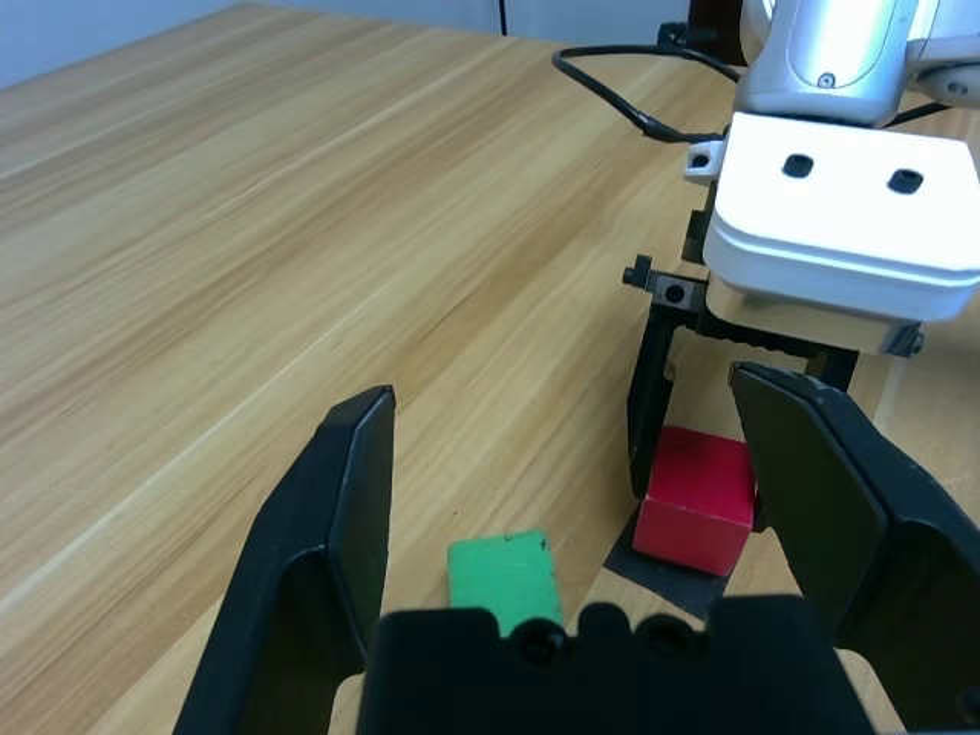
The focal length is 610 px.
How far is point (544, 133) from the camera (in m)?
0.550
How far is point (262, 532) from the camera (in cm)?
8.4
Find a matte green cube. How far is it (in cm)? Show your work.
Pixel: (506, 579)
Edges: (449, 593), (555, 577)
Span in the image = sqrt((555 - 449)^2 + (593 - 577)^2) = 107 px
True span: about 4.1 cm
Distance = focal length * true span / span in the image = 610 * 4.1 / 107 = 23.4 cm
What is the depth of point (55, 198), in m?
0.514
